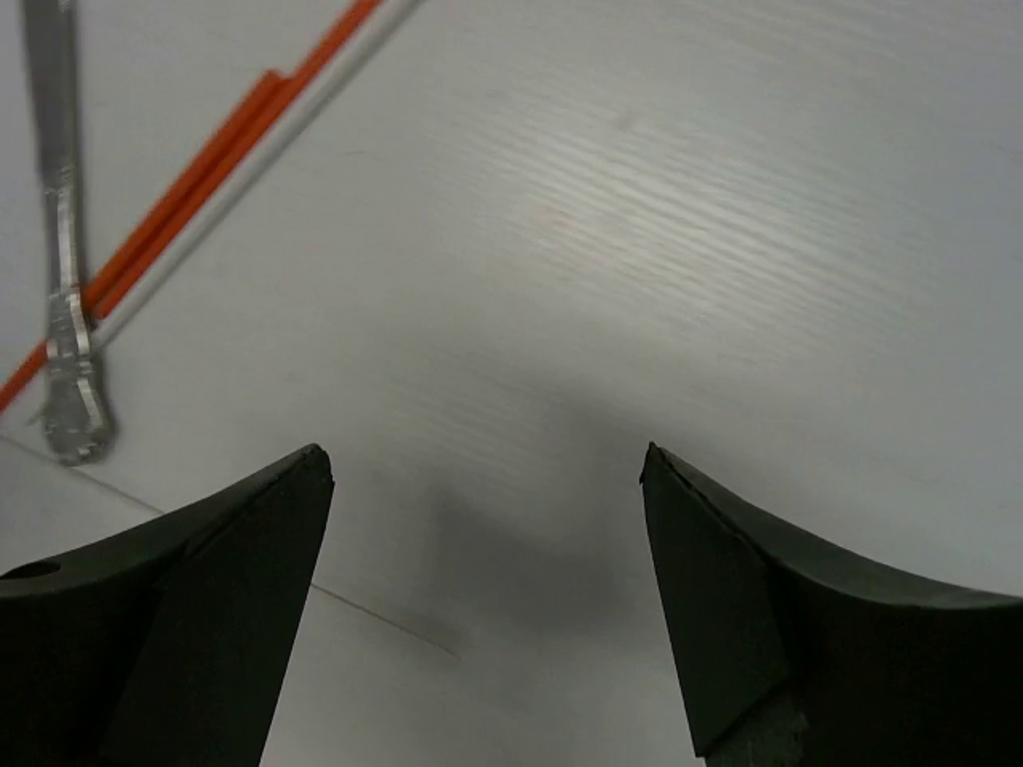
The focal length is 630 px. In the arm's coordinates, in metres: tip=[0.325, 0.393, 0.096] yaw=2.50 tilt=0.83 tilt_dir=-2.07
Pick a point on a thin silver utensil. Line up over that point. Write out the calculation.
Thin silver utensil: at (75, 422)
Spot straight below the gripper: (526, 425)
Error right in the picture ≈ -0.181 m
Error up in the picture ≈ -0.004 m
Picture right, in the arm's axes = (cos(yaw), sin(yaw)) = (cos(2.50), sin(2.50)) = (-0.801, 0.598)
Picture up, in the arm's axes = (-sin(yaw), cos(yaw)) = (-0.598, -0.801)
Move = error right × picture right + error up × picture up = -0.181 × (-0.801, 0.598) + (-0.004) × (-0.598, -0.801) = (0.147, -0.105) m
Goal = tip + move = (0.325, 0.393) + (0.147, -0.105) = (0.472, 0.288) m
Distance to move = √(0.147² + (-0.105)²) = 0.181 m
Lined up already (within 0.02 m)? 0.181 ≥ 0.02, so no
